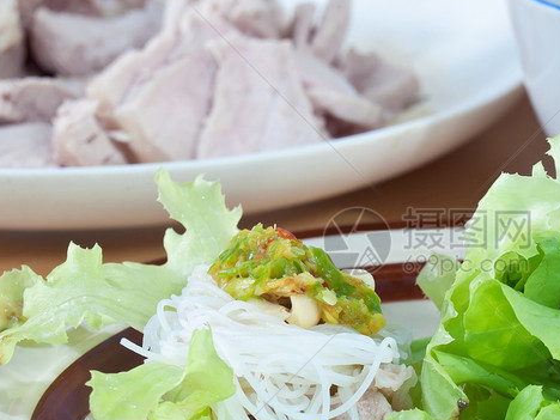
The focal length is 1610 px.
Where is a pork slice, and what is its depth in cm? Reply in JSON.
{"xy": [90, 37], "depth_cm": 53.7}
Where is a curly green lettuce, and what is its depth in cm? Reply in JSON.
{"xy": [208, 382], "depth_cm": 32.6}
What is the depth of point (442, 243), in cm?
40.3
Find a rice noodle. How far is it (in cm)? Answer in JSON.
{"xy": [271, 379], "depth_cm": 34.1}
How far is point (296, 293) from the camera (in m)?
0.346
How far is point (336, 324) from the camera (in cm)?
34.9
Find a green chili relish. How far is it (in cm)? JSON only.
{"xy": [296, 277], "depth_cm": 34.6}
